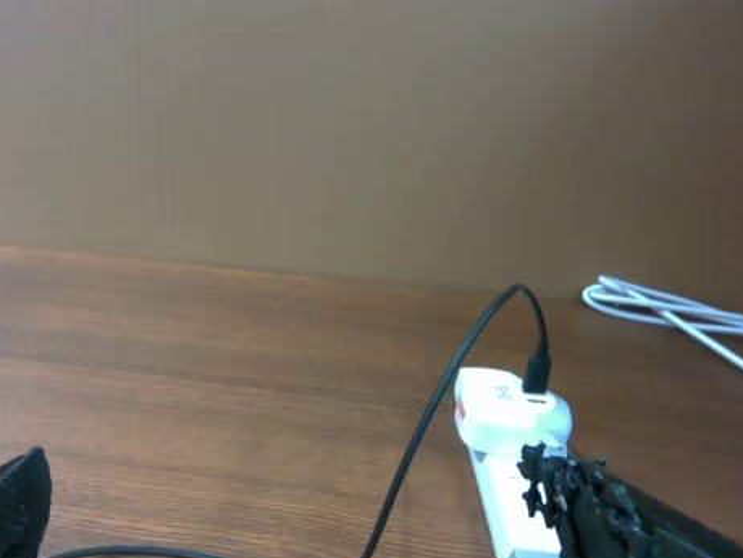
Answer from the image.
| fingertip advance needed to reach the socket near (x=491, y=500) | 0.17 m |
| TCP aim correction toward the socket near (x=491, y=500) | 0.11 m to the right and 0.18 m down |
